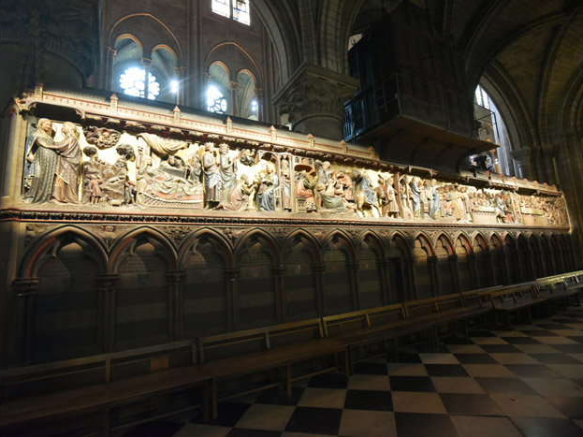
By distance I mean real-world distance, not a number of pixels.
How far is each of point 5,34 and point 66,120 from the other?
197cm

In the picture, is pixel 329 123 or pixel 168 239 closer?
pixel 168 239

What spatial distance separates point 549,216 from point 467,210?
7309 millimetres

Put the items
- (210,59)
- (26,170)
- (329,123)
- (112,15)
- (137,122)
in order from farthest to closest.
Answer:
1. (210,59)
2. (112,15)
3. (329,123)
4. (137,122)
5. (26,170)

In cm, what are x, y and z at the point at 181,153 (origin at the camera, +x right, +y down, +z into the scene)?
(-208, -122, 565)

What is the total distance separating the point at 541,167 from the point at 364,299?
15536 millimetres

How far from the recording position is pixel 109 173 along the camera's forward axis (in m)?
4.92

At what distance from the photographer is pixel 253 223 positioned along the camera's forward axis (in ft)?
19.8

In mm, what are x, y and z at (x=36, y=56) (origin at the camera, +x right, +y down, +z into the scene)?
(-4114, -2607, 4825)

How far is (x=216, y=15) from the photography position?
16602 millimetres

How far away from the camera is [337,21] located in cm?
914

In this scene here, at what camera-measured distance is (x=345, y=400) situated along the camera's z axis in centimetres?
449

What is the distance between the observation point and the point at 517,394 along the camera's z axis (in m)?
4.36

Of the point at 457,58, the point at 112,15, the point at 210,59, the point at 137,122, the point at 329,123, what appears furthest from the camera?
the point at 210,59

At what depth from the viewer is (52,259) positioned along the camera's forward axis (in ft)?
14.4

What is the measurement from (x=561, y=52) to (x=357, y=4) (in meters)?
13.4

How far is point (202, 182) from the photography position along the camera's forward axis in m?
5.74

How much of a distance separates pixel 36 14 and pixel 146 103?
6.98 ft

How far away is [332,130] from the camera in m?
8.63

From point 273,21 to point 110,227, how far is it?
7.93m

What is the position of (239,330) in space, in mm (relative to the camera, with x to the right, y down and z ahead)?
(-989, 2117, 5659)

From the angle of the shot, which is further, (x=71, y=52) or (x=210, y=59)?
(x=210, y=59)
